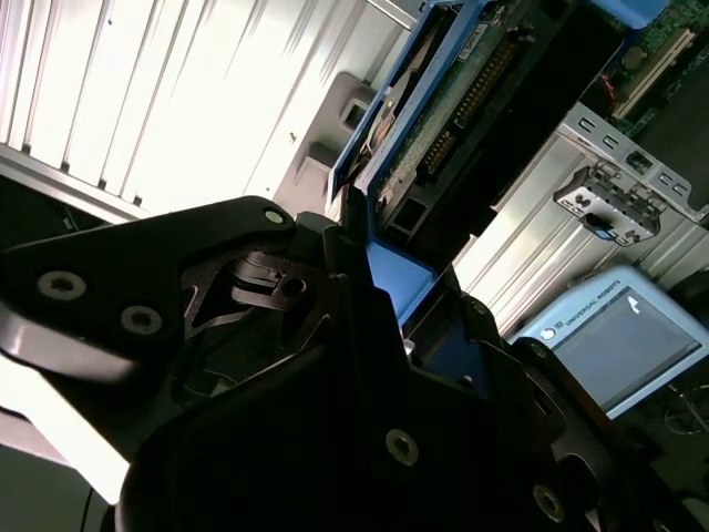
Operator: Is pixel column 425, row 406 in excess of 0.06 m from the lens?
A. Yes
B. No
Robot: A
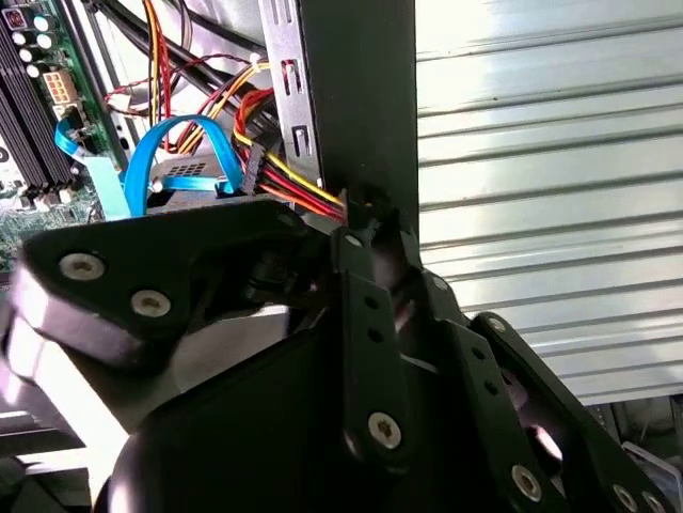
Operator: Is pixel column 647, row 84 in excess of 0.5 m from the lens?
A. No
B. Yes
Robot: A
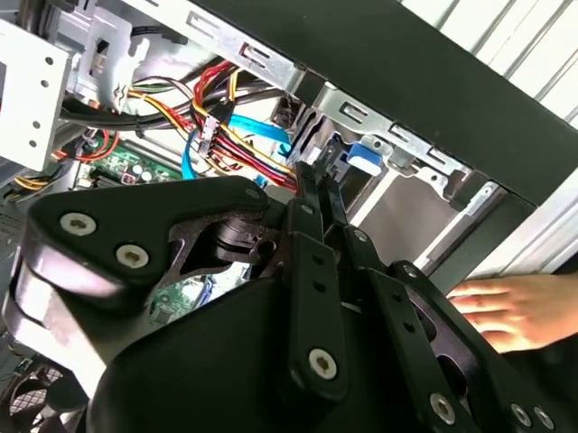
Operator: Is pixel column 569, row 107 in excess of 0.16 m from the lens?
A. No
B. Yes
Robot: B
